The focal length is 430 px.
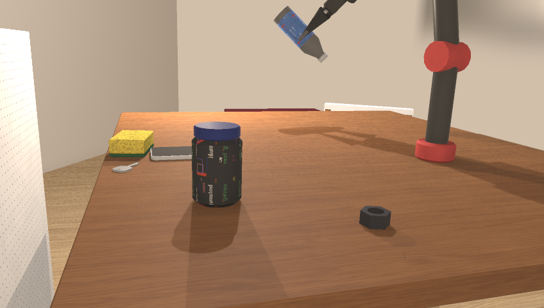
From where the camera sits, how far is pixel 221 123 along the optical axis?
56.9cm

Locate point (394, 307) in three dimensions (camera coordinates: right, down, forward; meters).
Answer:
(0.112, 0.139, 0.388)

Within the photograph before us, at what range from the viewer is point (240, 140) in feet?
1.82

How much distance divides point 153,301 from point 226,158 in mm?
225

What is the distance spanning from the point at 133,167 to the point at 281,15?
67.1 centimetres

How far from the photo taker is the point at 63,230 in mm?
2569

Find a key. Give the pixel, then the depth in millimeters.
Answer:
[124,168], 705 millimeters

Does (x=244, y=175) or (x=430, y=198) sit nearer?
(x=430, y=198)

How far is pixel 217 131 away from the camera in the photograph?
0.53m

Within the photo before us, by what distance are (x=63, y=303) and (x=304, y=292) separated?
195 millimetres

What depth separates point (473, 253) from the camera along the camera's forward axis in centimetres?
44.8

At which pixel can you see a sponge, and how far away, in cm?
[131, 144], 78.3 cm

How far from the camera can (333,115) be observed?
141.0 cm

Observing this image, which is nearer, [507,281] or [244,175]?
[507,281]

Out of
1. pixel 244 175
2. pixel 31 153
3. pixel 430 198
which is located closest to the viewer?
pixel 430 198

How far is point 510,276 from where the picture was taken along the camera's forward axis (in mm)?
420

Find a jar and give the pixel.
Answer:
[217, 163]

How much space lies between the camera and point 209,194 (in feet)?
1.78

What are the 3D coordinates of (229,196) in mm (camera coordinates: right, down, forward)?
(-55, 55, 550)

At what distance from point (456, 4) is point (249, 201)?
0.55m

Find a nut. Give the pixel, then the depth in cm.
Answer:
(374, 217), 49.9 cm
